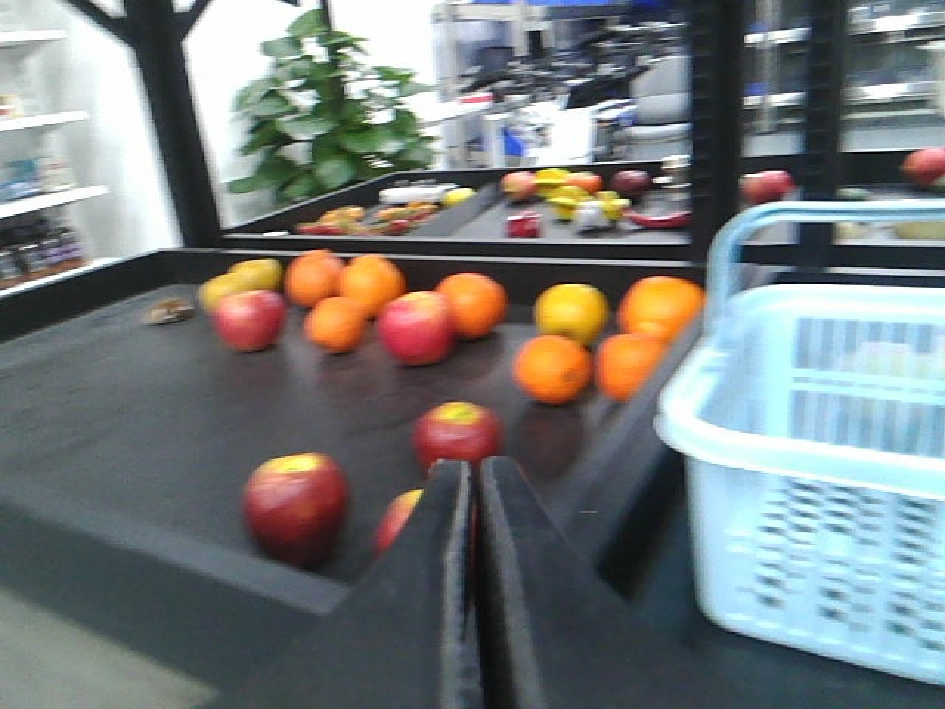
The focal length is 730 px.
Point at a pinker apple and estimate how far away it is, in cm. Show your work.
Pixel: (458, 429)
Edges: (412, 440), (501, 426)
Size in pixels = √((501 − 412)² + (440 − 426)²) = 90 px
Actual size ≈ 7.6 cm
Depth = focal length × actual size / size in pixels = 730 × 7.6 / 90 = 61.6 cm
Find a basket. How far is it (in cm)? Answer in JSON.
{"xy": [802, 412], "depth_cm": 61.9}
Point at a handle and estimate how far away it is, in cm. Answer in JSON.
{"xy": [743, 225], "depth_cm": 45.7}
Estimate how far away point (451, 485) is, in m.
0.106
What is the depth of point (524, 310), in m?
1.093
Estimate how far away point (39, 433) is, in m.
0.871
